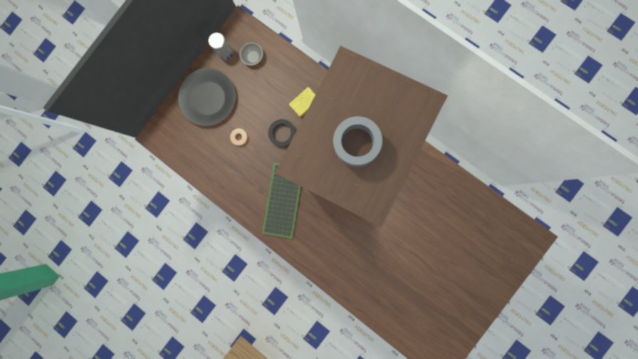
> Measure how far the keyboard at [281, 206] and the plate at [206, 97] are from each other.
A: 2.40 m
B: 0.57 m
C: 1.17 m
B: 0.57 m
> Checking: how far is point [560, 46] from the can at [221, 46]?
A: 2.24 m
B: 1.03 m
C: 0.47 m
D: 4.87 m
A: 2.24 m
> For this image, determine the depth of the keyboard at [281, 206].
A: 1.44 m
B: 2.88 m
A: 1.44 m
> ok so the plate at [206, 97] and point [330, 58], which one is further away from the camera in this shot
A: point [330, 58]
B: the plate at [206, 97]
A: point [330, 58]
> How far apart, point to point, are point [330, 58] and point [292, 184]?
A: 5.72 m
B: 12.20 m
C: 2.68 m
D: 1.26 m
D: 1.26 m
